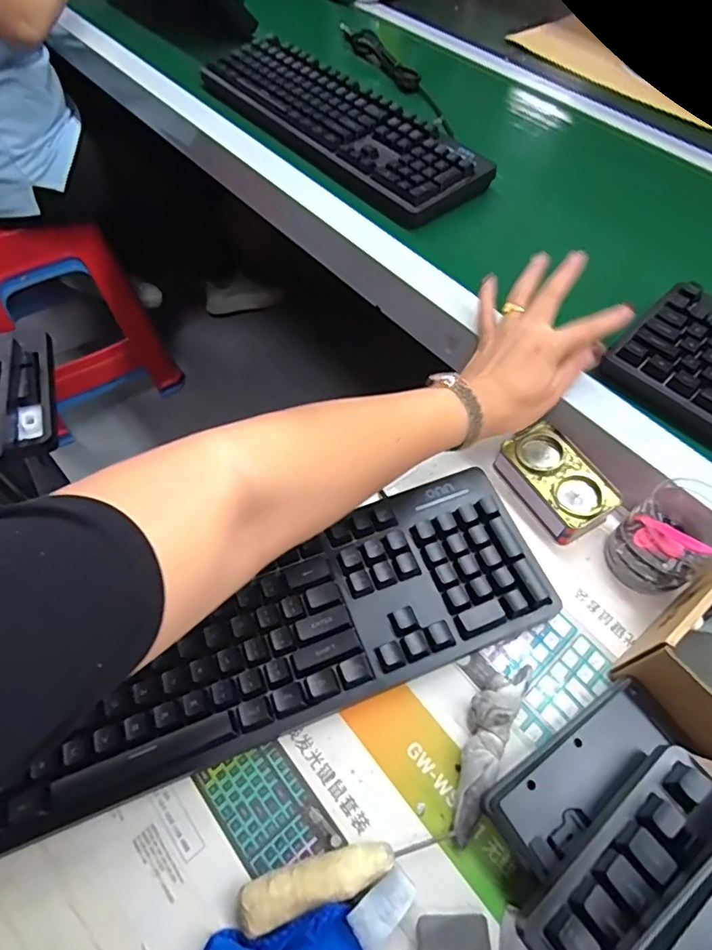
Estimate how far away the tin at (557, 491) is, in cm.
46.5
